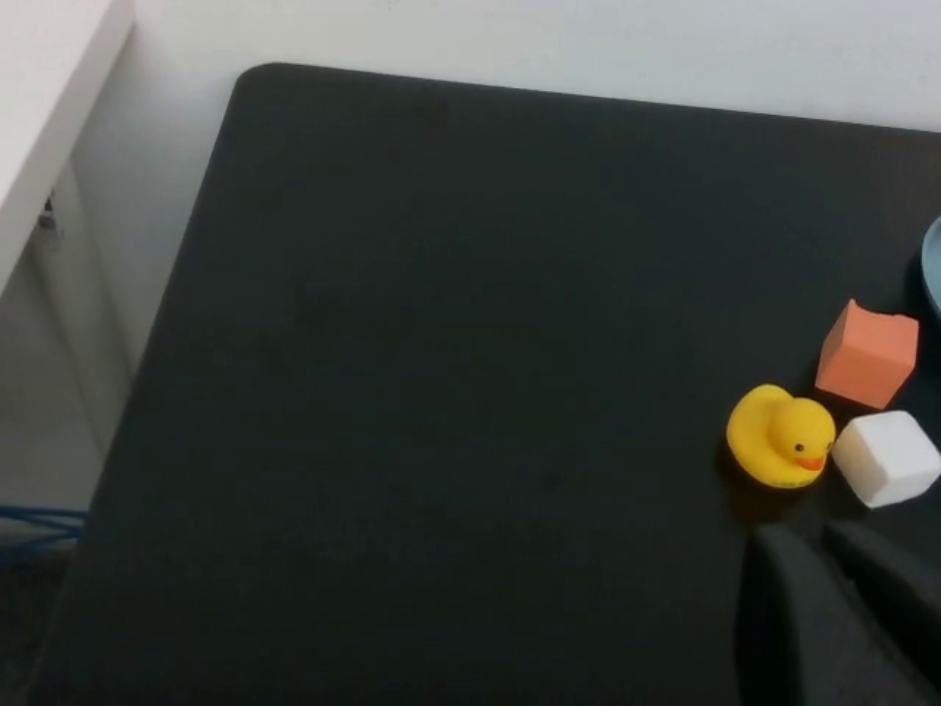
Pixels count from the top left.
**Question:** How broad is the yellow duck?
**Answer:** 48 mm

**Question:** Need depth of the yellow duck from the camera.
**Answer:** 427 mm

